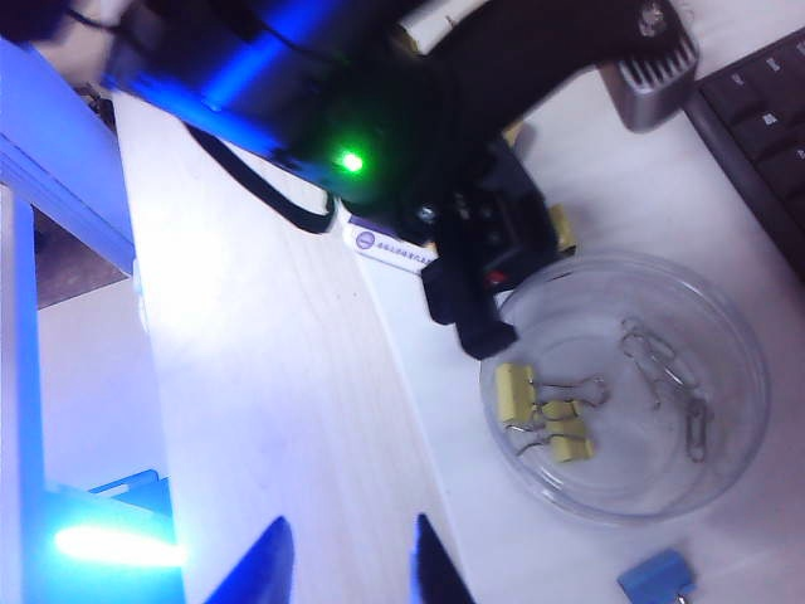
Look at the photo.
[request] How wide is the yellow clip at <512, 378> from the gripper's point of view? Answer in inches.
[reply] 0.7 in
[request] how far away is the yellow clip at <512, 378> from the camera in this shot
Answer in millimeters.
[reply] 262 mm
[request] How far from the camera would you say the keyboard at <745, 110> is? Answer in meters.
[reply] 0.286 m
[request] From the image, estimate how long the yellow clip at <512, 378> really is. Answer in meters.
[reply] 0.026 m
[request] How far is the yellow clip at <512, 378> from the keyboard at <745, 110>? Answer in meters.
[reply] 0.179 m
